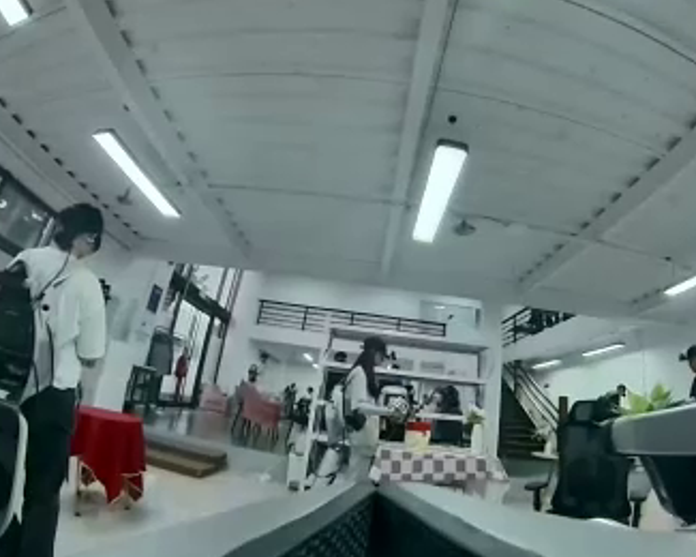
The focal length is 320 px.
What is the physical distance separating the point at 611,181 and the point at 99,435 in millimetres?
4162

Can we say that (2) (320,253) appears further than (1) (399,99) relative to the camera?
Yes

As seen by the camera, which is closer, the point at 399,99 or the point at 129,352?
the point at 399,99

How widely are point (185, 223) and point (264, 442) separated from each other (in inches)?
128.09

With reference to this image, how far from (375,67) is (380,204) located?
1.47 m

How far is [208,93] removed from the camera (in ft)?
7.16

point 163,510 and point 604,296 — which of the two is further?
point 604,296

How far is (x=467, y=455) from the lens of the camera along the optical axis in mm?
1869

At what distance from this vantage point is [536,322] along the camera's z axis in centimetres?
492.7

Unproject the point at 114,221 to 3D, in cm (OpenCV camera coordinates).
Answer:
(-324.2, -84.0, 407.2)

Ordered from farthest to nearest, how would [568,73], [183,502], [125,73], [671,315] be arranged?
[671,315]
[183,502]
[125,73]
[568,73]

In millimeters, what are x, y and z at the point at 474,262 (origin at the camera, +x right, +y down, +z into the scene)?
(1599, -225, 3936)

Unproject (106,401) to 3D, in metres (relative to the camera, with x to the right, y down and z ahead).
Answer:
(-3.193, 1.515, 3.571)

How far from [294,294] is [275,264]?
96.1 cm

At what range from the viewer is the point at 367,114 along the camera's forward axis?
220.3cm

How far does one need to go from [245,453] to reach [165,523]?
6.663 ft

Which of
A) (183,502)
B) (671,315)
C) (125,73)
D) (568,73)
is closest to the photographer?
(568,73)

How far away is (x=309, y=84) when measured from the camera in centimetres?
204.5

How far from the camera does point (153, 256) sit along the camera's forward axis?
462.3cm

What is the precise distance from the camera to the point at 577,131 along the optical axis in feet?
6.19

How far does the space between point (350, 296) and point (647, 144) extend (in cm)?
420.8

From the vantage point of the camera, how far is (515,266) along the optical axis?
385.3 cm

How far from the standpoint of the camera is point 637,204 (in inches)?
81.61
